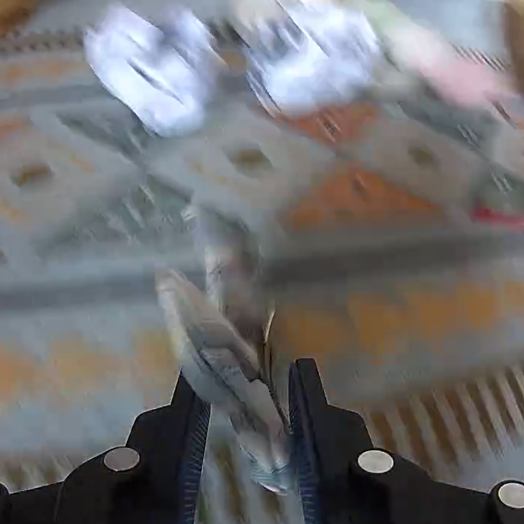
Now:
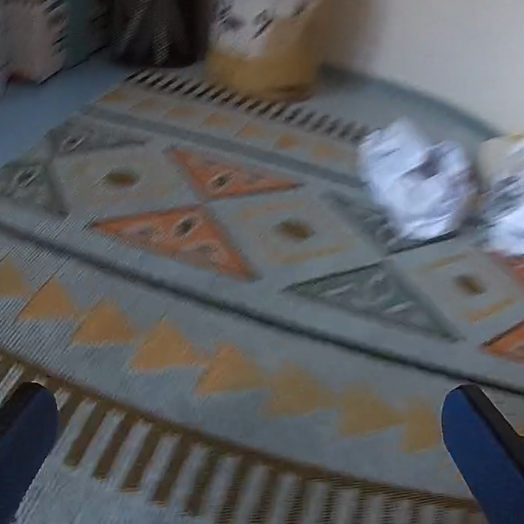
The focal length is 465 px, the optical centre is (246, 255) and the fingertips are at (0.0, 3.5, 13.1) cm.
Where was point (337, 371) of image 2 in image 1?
[115, 321]
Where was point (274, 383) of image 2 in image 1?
[50, 367]
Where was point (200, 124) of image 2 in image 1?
out of view
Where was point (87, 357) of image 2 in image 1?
out of view
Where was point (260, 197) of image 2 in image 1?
out of view
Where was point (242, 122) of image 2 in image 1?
out of view
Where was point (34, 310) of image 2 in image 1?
out of view
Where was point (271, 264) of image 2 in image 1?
[14, 228]
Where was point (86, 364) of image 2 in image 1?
out of view
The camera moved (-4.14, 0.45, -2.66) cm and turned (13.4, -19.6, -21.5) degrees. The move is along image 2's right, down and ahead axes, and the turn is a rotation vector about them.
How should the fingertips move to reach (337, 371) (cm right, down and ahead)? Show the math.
Match in image 1: (115, 321)
Lens distortion: too large to triangulate
Estimated depth ≈ 17.9 cm
Right of the camera ≈ 3.6 cm
Down from the camera ≈ 4.6 cm
From the fingertips = (right, down, depth) − fingertips = (3.6, 4.6, 17.9) − (0.0, 3.5, 13.1) = (3.6, 1.1, 4.8) cm
Between the fingers? no
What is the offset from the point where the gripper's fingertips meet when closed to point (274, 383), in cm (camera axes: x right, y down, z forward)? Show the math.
Match in image 1: (50, 367)
Lens distortion: too large to triangulate
Estimated depth ≈ 17.0 cm
Right of the camera = (x − centre x) × depth / focal length = (274 − 246) × 17.0 / 465 = 1.0 cm
Down from the camera = (y − centre y) × depth / focal length = (383 − 255) × 17.0 / 465 = 4.7 cm
From the fingertips = (right, down, depth) − fingertips = (1.0, 4.7, 17.0) − (0.0, 3.5, 13.1) = (1.0, 1.2, 3.9) cm
Between the fingers? no
